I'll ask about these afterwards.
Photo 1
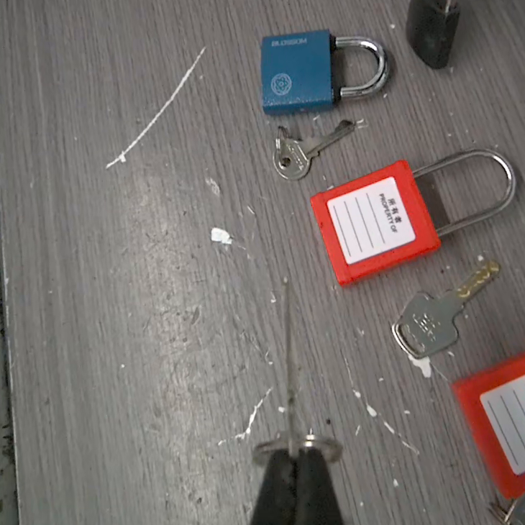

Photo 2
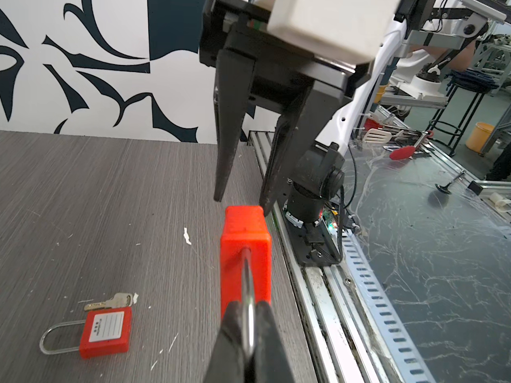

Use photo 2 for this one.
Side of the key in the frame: left.
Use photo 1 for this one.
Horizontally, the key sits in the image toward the right.
